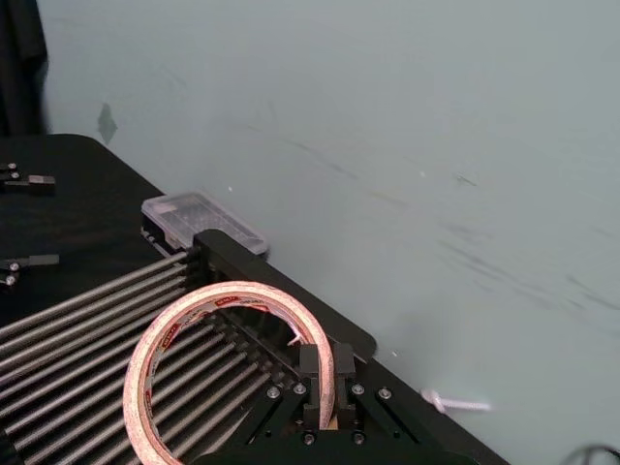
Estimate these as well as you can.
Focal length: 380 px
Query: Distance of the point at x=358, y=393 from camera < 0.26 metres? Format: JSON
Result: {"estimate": true}
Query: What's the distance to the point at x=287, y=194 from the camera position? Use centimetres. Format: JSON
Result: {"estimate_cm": 45.8}
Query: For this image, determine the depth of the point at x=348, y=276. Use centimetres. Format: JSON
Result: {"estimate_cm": 43.2}
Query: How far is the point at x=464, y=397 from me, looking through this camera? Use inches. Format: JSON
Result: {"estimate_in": 14.9}
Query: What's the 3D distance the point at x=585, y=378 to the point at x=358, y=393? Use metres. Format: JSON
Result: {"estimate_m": 0.257}
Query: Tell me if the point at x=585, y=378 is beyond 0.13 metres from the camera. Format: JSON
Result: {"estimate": true}
